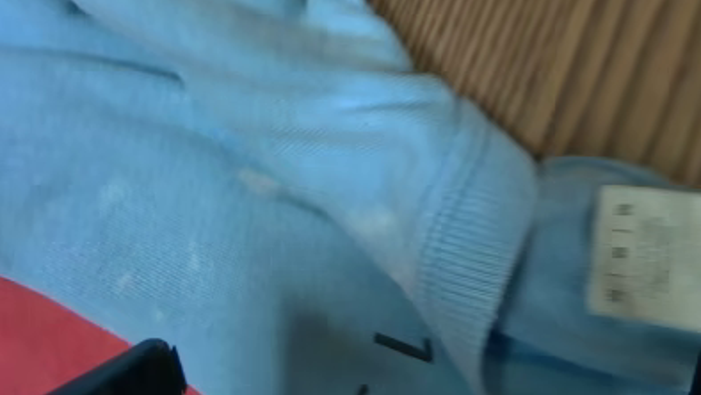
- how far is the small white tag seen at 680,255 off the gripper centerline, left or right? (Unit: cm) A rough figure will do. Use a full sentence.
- The side offset from the fingertips to the small white tag seen at 680,255 works out to 5 cm to the right.
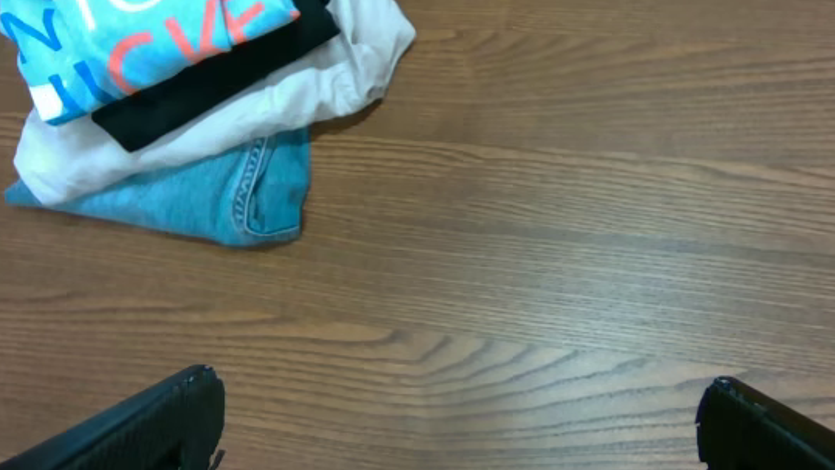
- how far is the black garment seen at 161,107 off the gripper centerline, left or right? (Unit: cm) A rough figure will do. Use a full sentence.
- The side offset from the fingertips to the black garment seen at 161,107 works out to 22 cm to the left.
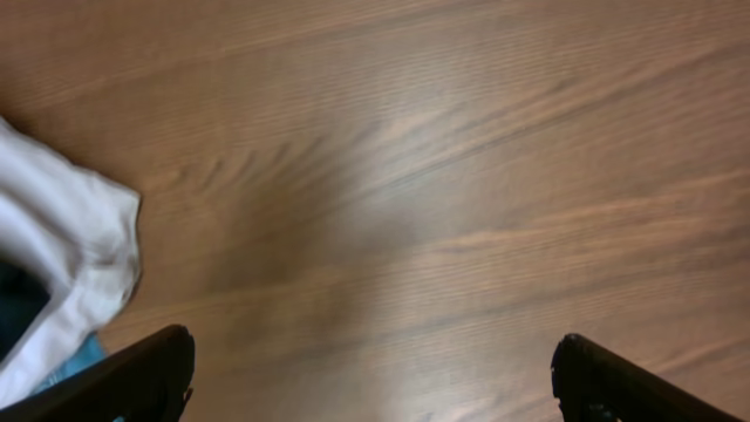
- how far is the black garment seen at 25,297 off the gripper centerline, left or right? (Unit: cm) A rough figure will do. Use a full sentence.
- The side offset from the fingertips to the black garment seen at 25,297 works out to 23 cm to the left.
